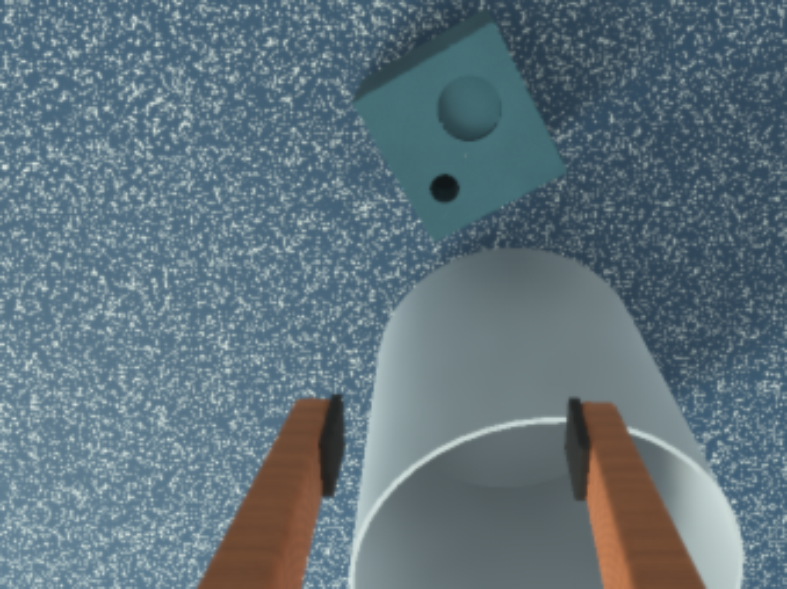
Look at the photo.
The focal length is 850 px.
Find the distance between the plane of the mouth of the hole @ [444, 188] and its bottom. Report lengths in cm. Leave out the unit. 1.9
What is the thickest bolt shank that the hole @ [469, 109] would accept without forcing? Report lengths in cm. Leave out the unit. 2.3
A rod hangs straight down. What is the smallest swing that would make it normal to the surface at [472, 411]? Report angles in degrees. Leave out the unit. 90
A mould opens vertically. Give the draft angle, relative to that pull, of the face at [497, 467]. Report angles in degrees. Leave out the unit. 90
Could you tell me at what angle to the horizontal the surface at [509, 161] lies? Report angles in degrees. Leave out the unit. 0
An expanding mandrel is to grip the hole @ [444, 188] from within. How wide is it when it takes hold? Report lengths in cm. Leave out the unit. 1.1
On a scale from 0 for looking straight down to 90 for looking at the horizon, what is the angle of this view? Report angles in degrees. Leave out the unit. 23
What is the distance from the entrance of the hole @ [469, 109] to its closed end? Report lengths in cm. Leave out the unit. 0.4
